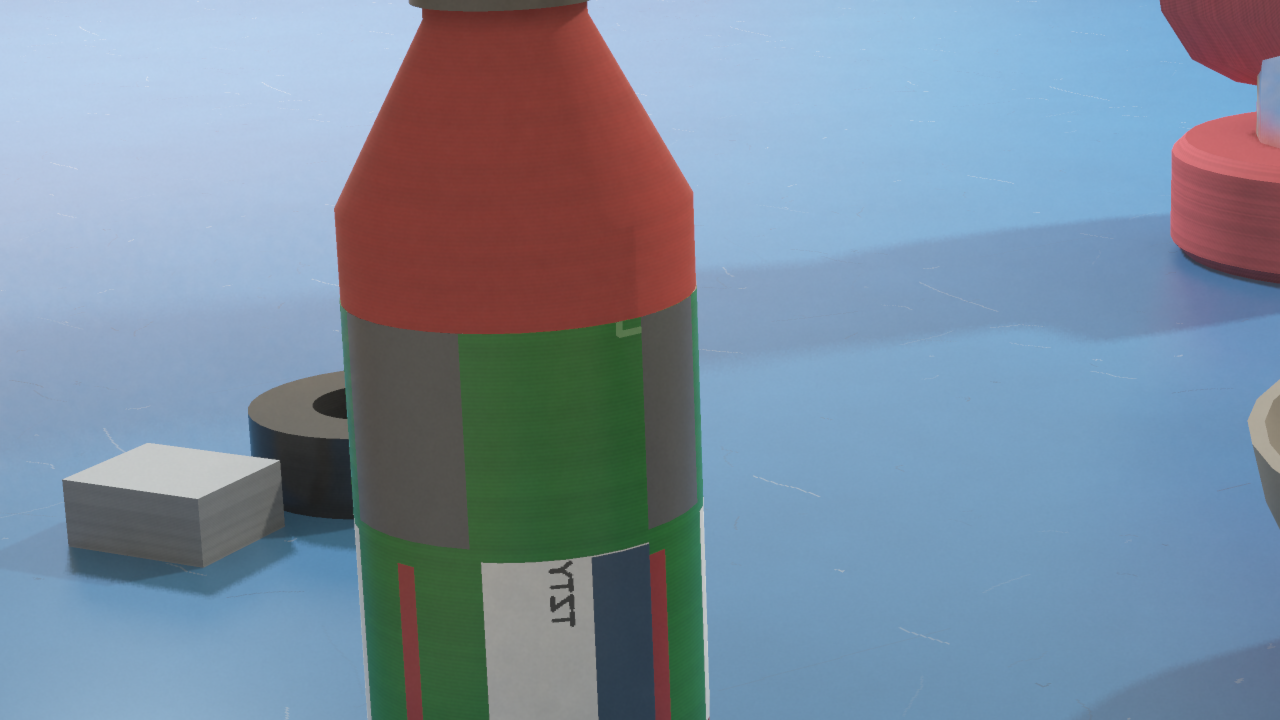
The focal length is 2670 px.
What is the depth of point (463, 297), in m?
0.402
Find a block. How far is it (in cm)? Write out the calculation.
Position in the image: (174, 504)
Endpoints: (63, 490), (283, 519)
Size in pixels = √((283 − 63)² + (519 − 490)²) = 222 px
Physical size ≈ 4.9 cm
Depth = focal length × physical size ÷ size in pixels = 2670 × 4.9 ÷ 222 = 58.9 cm
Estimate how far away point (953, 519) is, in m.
0.588
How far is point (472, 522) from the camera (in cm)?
41.1
